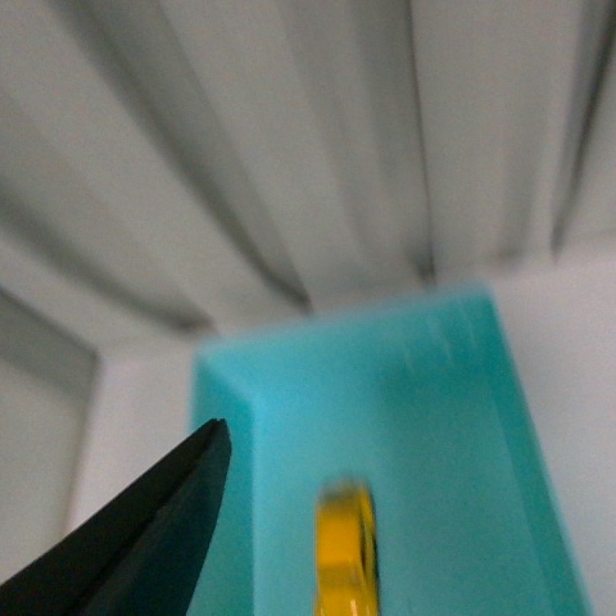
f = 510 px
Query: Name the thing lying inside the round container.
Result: The container is rectangular, not round; a yellow object is in it.
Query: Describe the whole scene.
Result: A blurry view shows a turquoise, straight-sided container on a pale surface, with a small yellow object with dark parts inside it. Behind it hang pale grey folds that look like a curtain. A dark shape, likely part of the gripper, reaches in from the lower left.
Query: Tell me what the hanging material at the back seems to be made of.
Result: Fabric, like a curtain.
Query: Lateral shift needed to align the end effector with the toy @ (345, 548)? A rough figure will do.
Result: About 1 in left, I think.
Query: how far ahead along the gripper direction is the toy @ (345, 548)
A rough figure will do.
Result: 6 in ahead.
